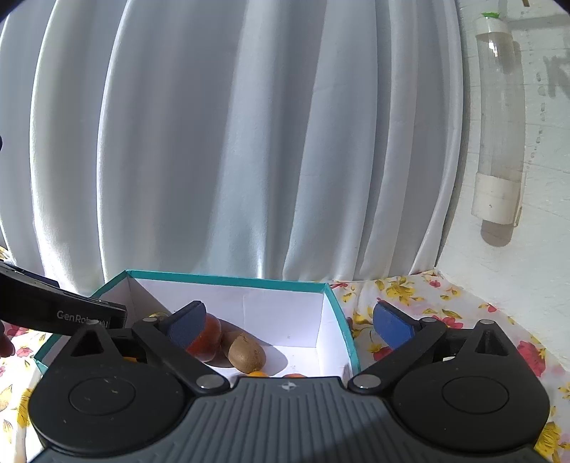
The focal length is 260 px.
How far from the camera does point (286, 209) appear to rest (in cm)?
45.4

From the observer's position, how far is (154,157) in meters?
0.362

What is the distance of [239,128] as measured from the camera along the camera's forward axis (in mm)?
385

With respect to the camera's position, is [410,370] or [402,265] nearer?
[410,370]

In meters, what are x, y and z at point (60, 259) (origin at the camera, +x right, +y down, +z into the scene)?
(-0.426, 0.035, 0.358)

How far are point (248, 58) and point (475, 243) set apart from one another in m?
0.564

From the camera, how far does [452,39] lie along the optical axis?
1.197 ft

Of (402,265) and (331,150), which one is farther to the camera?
(402,265)

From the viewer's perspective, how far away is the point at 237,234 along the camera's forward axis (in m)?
0.451

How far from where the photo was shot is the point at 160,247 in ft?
1.389

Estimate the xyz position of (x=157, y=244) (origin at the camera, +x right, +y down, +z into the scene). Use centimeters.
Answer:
(-22.5, 0.7, 41.8)

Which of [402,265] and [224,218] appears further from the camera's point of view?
[402,265]

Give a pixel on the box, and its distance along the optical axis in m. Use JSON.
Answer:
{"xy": [228, 281], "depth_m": 0.324}

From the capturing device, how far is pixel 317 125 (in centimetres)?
40.4

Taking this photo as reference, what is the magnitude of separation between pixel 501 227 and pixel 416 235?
0.200 meters

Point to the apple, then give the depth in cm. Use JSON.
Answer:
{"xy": [208, 338], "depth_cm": 29.3}

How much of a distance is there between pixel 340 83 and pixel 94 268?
541 mm

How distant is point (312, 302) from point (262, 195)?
0.194 m

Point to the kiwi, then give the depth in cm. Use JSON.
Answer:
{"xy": [247, 353], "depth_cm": 29.6}

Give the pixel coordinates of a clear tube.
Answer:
[499, 125]

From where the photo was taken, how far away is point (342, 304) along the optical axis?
45.9 cm
